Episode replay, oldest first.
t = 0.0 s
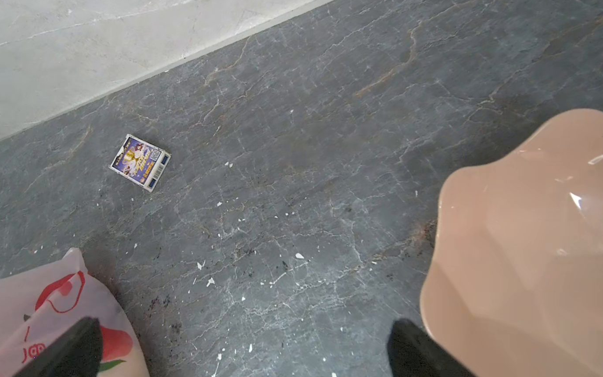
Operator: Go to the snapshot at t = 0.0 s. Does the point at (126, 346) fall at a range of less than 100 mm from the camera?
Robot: nope
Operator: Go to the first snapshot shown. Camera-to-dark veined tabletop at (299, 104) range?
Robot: It's 398 mm away.
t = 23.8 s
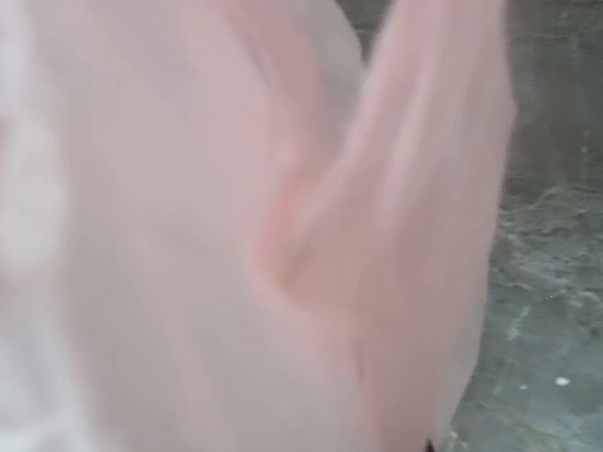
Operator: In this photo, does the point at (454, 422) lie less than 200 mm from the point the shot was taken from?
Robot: yep
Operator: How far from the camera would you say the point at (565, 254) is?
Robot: Somewhere near 152 mm.
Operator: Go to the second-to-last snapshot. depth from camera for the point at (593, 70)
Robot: Close to 332 mm.
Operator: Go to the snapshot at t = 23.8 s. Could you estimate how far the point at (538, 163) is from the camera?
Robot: It's roughly 152 mm from the lens.
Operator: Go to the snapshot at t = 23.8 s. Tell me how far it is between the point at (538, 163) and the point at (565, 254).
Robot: The distance is about 28 mm.
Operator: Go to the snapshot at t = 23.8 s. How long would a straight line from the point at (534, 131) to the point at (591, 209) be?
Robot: 29 mm
